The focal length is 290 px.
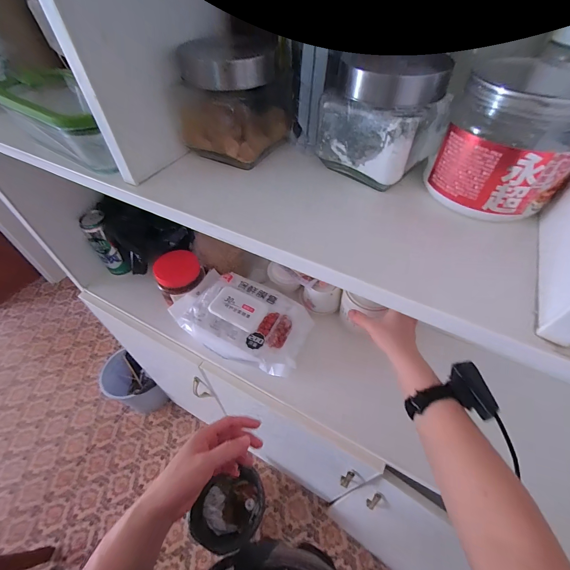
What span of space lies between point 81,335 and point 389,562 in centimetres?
179.0

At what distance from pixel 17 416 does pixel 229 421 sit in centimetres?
158.3

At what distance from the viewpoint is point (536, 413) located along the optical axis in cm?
48.5

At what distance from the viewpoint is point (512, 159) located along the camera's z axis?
0.728 feet

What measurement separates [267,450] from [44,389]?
4.080 ft

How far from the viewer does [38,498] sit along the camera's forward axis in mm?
1206

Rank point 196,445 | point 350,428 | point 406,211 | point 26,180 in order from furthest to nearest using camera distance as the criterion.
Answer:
point 350,428 > point 26,180 > point 196,445 > point 406,211

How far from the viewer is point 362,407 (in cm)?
70.1

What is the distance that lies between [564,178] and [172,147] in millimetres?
371

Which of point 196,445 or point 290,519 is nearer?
point 196,445

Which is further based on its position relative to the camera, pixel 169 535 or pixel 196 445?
pixel 169 535

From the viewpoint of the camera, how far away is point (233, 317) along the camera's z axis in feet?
1.906

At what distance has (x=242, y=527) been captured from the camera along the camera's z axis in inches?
41.24

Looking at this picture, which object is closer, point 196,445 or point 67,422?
point 196,445

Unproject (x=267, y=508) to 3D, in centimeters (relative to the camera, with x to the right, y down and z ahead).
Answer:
(-6.8, 87.5, 114.2)

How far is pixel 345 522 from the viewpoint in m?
1.153

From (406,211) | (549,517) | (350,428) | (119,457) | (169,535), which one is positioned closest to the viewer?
(406,211)

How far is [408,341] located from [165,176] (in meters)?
0.399

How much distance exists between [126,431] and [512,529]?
1.499 metres

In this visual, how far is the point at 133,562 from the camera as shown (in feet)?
0.977

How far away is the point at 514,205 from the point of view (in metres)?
0.246

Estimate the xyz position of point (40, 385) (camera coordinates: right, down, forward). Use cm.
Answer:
(-124.1, 51.1, 148.4)

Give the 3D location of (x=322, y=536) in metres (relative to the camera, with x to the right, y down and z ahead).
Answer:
(0.142, 0.938, 1.091)
